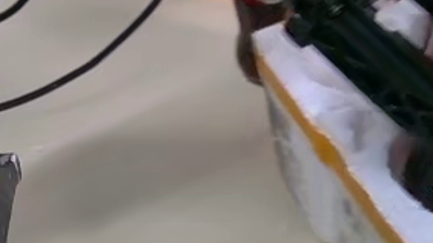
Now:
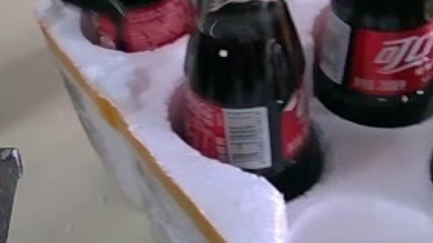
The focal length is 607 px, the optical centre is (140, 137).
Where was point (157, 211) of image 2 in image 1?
out of view
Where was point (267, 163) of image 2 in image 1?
out of view
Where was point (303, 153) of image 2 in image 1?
out of view
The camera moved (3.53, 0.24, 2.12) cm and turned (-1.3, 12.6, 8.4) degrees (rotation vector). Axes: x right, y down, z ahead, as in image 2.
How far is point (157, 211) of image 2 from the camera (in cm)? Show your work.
Same point in image 1: out of view, so can't triangulate
Depth by eye ~ 28.2 cm
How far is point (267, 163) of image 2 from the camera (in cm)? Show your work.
Same point in image 1: out of view, so can't triangulate
Depth by eye ~ 25.0 cm
